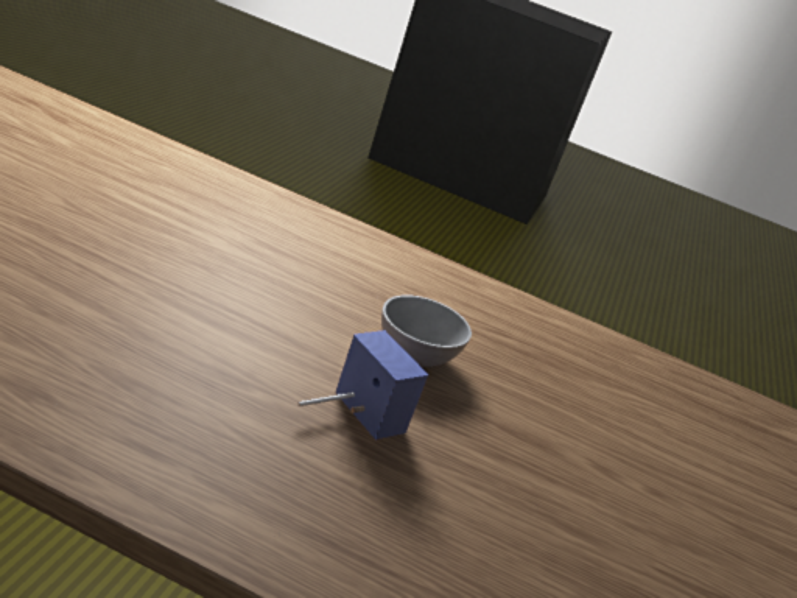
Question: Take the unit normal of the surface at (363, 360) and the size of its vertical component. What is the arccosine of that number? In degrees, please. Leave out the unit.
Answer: 89

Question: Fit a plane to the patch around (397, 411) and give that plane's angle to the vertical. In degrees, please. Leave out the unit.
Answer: 0

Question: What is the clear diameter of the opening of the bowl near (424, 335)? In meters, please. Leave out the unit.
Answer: 0.099

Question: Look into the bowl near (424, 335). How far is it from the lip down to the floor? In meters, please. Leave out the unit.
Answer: 0.045

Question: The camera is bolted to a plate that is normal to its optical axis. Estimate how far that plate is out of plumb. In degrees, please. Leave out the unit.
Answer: 28

